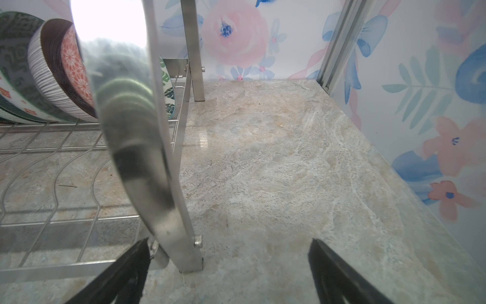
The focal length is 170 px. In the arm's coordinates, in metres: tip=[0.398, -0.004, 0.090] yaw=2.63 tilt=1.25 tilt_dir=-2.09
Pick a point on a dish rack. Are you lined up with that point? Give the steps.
Dish rack: at (71, 223)
Going straight down, the gripper lands at: (225, 280)
Offset right in the image ≈ -0.163 m
Offset up in the image ≈ 0.047 m
Image right, in the arm's axes = (cos(yaw), sin(yaw)) = (cos(2.63), sin(2.63)) = (-0.872, 0.490)
Image up, in the arm's axes = (-sin(yaw), cos(yaw)) = (-0.490, -0.872)
Move = offset right × image right + offset up × image up = -0.163 × (-0.872, 0.490) + 0.047 × (-0.490, -0.872) = (0.119, -0.121) m
New position = tip + move = (0.398, -0.004) + (0.119, -0.121) = (0.517, -0.125) m
Distance to move = √(0.119² + (-0.121)²) = 0.170 m
Lined up (within 0.02 m)? 0.170 ≥ 0.02, so no
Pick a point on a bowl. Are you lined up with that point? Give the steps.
Bowl: at (54, 86)
Going straight down, the gripper lands at: (225, 280)
Offset right in the image ≈ -0.172 m
Offset up in the image ≈ 0.134 m
Image right, in the arm's axes = (cos(yaw), sin(yaw)) = (cos(2.63), sin(2.63)) = (-0.872, 0.490)
Image up, in the arm's axes = (-sin(yaw), cos(yaw)) = (-0.490, -0.872)
Move = offset right × image right + offset up × image up = -0.172 × (-0.872, 0.490) + 0.134 × (-0.490, -0.872) = (0.084, -0.201) m
New position = tip + move = (0.398, -0.004) + (0.084, -0.201) = (0.482, -0.205) m
Distance to move = √(0.084² + (-0.201)²) = 0.218 m
Lined up (within 0.02 m)? 0.218 ≥ 0.02, so no
